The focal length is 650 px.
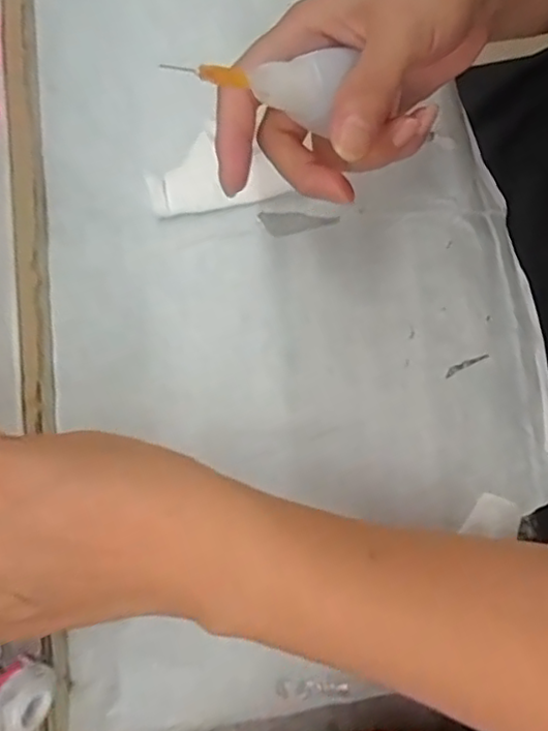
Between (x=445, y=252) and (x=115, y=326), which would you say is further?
(x=115, y=326)

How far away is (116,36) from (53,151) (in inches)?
2.76

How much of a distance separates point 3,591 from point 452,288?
21.1 centimetres

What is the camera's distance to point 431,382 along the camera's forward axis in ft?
0.976

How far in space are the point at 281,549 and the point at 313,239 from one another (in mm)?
157

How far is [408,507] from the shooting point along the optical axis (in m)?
0.293

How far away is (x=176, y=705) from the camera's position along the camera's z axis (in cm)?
30.0

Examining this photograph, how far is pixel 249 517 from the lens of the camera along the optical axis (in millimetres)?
227

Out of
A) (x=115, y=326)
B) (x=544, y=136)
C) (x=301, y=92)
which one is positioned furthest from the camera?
(x=544, y=136)

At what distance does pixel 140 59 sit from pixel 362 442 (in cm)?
22.9

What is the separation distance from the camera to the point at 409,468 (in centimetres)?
29.5

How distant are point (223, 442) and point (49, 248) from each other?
0.129 m

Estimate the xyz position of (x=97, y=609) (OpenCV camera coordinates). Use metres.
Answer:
(-0.054, 0.078, 0.235)

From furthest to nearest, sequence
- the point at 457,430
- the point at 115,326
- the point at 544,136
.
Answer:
the point at 544,136 → the point at 115,326 → the point at 457,430

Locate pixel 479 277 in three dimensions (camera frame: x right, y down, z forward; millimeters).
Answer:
(101, -43, 303)

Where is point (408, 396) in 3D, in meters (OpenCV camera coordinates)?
(0.064, 0.014, 0.299)

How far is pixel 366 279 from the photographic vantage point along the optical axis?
0.312 meters

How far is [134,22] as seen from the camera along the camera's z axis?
34.7 cm

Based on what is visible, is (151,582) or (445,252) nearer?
(151,582)

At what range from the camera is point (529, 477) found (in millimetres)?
288

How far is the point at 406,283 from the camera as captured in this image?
1.005 ft

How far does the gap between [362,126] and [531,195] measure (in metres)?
0.205
